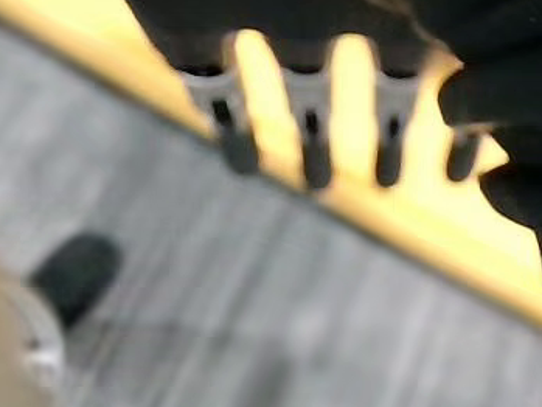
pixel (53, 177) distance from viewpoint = 56 cm
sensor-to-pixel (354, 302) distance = 59 cm
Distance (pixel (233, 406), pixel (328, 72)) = 48 cm
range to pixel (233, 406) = 53 cm
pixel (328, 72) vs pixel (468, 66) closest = pixel (468, 66)
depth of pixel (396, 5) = 9 cm
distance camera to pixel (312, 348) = 56 cm
